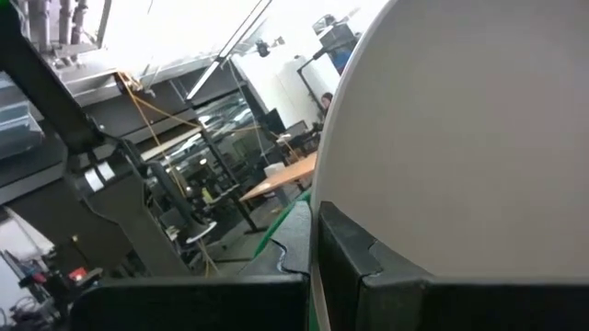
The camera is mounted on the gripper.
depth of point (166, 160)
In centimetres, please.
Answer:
Roughly 391.8 cm.
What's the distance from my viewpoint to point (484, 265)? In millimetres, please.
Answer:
Roughly 142 mm.
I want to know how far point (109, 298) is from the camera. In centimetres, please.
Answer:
Roughly 3.5 cm.
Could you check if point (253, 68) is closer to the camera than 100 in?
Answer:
No.
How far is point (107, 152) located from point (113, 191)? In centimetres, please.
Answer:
Roughly 6.6 cm.
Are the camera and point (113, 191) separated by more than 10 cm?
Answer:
Yes.
